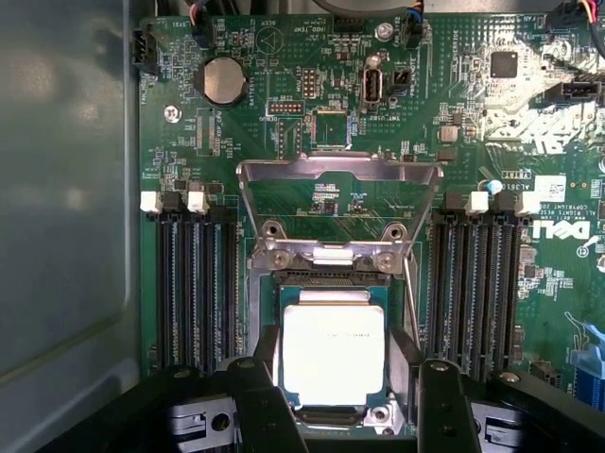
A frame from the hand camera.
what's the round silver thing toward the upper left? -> It's a coin cell battery.
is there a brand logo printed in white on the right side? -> Yes, a white Dell logo is printed there.
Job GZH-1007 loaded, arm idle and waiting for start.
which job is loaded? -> Job GZH-1007 is loaded.
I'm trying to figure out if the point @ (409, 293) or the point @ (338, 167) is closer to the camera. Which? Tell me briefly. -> The point @ (338, 167) is in front.
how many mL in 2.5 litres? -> 2500 mL
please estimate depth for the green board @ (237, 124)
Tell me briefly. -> It's 167 mm away.
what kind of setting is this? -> It's the inside of an open computer case, looking at the motherboard.
